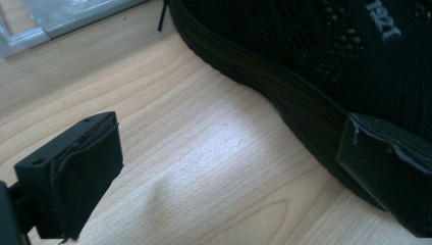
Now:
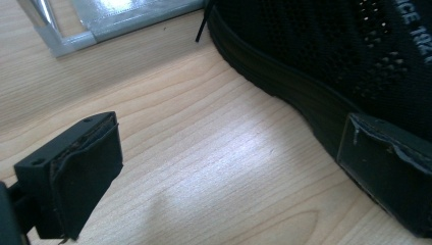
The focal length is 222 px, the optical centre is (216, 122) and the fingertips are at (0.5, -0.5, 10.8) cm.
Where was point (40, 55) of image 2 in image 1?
out of view
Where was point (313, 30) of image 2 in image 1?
[270, 10]
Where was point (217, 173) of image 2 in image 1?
[183, 170]
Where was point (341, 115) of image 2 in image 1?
[308, 102]
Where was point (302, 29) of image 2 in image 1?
[259, 10]
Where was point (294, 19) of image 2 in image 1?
[252, 1]
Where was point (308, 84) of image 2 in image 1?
[271, 69]
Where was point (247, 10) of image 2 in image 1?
out of view
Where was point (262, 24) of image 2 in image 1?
[221, 7]
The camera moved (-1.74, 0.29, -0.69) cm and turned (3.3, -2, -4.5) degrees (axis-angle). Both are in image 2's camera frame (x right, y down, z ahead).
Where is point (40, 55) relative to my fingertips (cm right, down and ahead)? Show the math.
In image 1: out of view, so can't triangulate
Depth ≈ 18.5 cm
Right of the camera ≈ -14.8 cm
Down from the camera ≈ -5.7 cm
Offset = (right, down, depth) - fingertips = (-14.8, -5.7, 18.5) - (0.5, -0.5, 10.8) = (-15.3, -5.2, 7.7) cm
Is that point where the fingertips would close? no
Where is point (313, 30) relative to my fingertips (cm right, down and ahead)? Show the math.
In image 1: (270, 10)
Lens distortion: small
Corrected for the turn = (270, 10) rotated by (-3.3, 2, 4.5) degrees = (285, 29)
Disparity in x = 285 - 313 = -28 px
Pixels from centre = 285 - 216 = 69 px
Depth = (focal length * move right - pixels from centre * move ahead) / disparity = (222 * (-1.74) - 69 * (-0.69)) / (-28) = (-386.28 - (-47.61)) / (-28) = -338.67 / (-28) = 12.1 cm
Right of the camera = (x - centre x) * depth / focal length = (313 - 216) * 12.1 / 222 = 5.3 cm
Down from the camera = (y - centre y) * depth / focal length = (30 - 122) * 12.1 / 222 = -5.0 cm
Offset = (right, down, depth) - fingertips = (5.3, -5.0, 12.1) - (0.5, -0.5, 10.8) = (4.8, -4.5, 1.3) cm
Is that point where the fingertips would close? no
